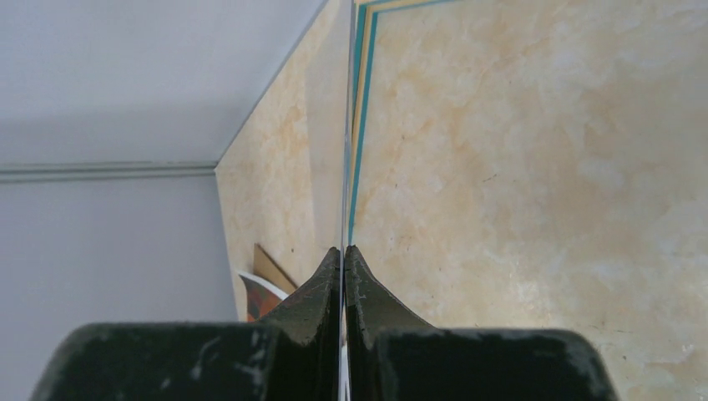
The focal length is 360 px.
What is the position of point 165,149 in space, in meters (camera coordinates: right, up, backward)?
(-0.422, 0.118, -0.802)

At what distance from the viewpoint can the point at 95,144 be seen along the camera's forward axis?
71.5 cm

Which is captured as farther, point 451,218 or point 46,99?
point 46,99

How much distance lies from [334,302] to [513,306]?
8.49 inches

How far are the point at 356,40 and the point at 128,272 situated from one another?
0.737 m

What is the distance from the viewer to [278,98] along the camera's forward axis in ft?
1.847

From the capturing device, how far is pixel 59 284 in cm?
72.9

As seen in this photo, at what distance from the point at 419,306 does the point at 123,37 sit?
0.478m

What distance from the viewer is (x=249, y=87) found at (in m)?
0.620

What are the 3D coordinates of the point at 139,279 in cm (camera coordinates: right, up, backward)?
(-48.4, -17.2, -80.5)

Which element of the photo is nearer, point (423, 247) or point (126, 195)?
point (423, 247)

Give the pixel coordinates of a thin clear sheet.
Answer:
(346,125)

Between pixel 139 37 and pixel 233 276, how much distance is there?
1.773 feet

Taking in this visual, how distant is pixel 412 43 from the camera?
1.057 ft

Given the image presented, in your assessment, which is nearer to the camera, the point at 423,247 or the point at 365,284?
the point at 365,284

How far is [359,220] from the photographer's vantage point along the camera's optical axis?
0.411 metres

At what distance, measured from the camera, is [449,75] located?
11.49 inches

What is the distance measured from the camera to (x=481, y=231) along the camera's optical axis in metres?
0.279
